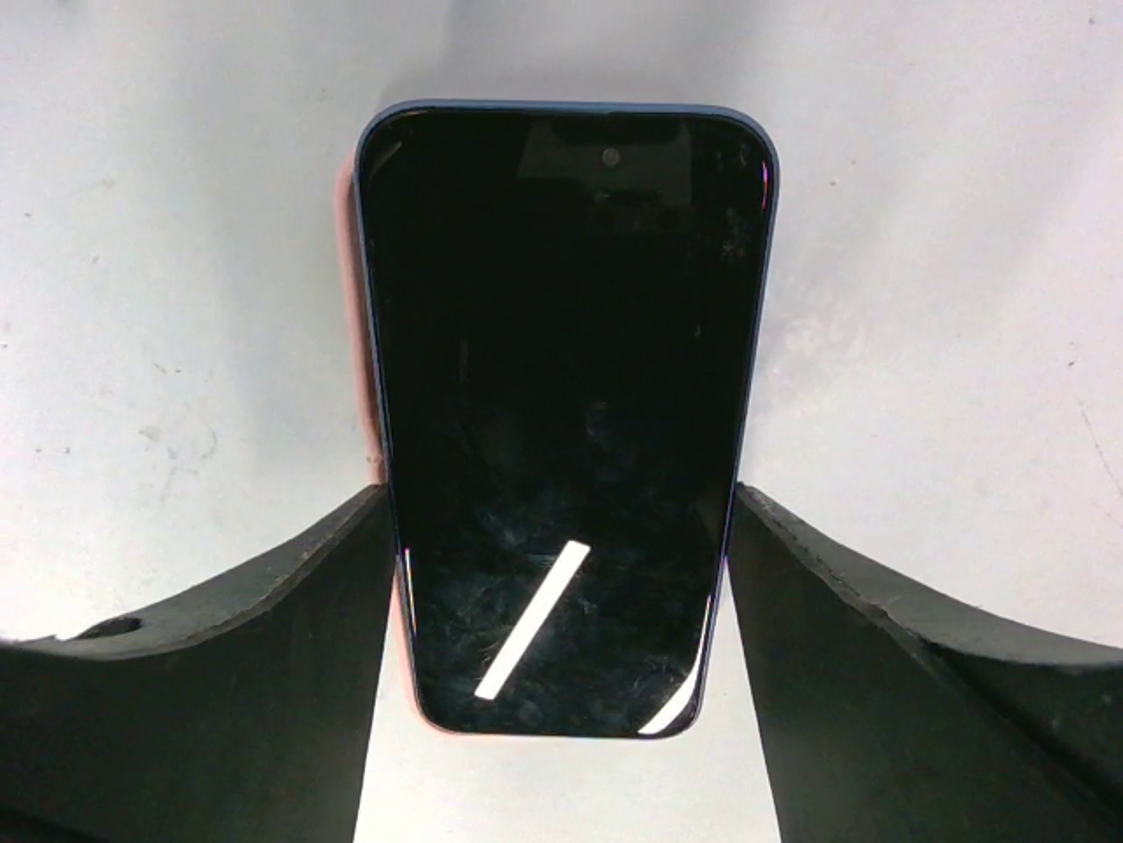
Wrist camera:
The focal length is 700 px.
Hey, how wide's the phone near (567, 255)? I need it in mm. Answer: 73 mm
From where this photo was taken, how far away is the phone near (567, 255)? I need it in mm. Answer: 127 mm
